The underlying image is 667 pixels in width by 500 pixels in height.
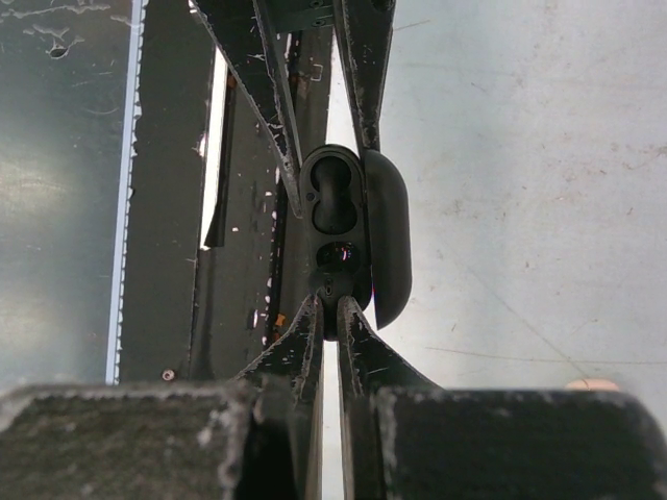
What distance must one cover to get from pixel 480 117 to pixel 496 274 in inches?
4.90

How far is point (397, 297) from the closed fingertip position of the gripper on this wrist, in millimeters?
23

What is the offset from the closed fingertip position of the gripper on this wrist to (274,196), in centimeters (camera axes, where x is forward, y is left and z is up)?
(20.7, 4.6, 6.1)

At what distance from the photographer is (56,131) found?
36.0 centimetres

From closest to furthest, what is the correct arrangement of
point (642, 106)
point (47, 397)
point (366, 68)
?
point (47, 397)
point (366, 68)
point (642, 106)

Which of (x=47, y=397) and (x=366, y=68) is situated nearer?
(x=47, y=397)

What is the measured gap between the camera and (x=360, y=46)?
5.51 inches

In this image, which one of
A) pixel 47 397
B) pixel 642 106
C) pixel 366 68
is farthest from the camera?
pixel 642 106

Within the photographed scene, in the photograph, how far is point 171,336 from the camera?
1.181 feet

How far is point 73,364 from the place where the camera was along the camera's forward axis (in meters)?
0.36

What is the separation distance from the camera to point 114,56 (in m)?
0.36

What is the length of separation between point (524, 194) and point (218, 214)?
243mm

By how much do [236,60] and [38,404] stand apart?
0.415 ft

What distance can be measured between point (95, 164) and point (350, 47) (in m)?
0.29

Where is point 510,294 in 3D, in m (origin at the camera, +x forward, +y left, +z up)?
(0.354, -0.140, -0.035)

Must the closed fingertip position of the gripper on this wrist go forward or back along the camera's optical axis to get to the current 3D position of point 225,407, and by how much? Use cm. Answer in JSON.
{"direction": "back", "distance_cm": 11.6}

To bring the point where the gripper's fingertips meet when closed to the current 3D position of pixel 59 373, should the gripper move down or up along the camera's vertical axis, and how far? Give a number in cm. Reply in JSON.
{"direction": "down", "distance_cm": 8.4}

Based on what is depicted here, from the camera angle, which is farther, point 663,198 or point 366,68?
point 663,198

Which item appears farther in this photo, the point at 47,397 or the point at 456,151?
the point at 456,151

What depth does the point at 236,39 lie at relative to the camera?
13.4 cm

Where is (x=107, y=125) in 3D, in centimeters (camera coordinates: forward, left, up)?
(35.8, 18.1, 10.0)

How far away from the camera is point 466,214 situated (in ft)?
1.16

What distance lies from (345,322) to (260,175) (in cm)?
26.1

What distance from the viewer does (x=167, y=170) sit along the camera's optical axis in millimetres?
358

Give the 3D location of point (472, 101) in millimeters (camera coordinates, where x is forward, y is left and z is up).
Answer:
(351, -109, 117)

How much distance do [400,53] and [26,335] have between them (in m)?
0.38

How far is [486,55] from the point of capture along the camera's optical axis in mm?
350
